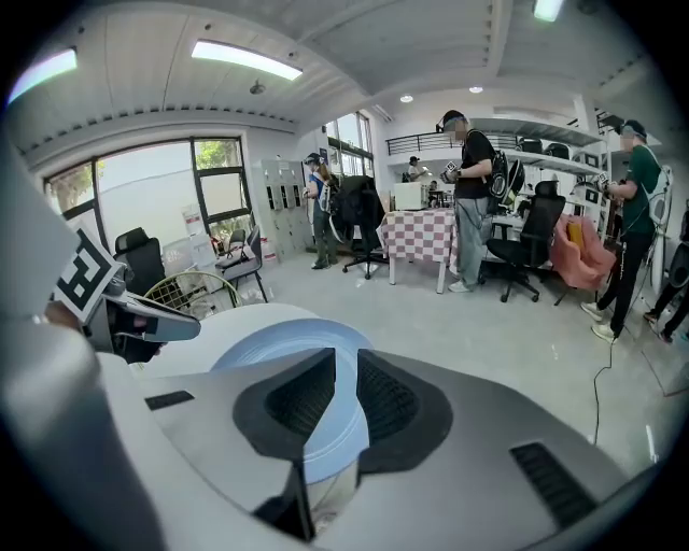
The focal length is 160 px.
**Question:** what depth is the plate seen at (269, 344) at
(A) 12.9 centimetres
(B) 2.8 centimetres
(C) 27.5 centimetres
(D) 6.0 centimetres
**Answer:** C

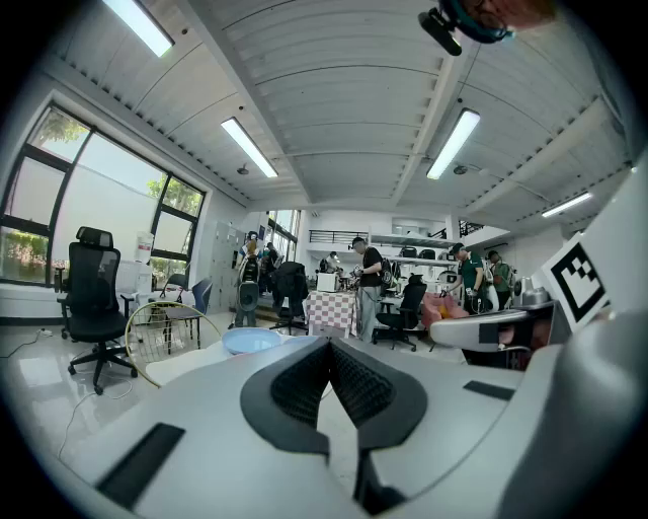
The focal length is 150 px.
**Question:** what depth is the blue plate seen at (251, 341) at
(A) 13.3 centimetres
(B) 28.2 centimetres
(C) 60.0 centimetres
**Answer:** C

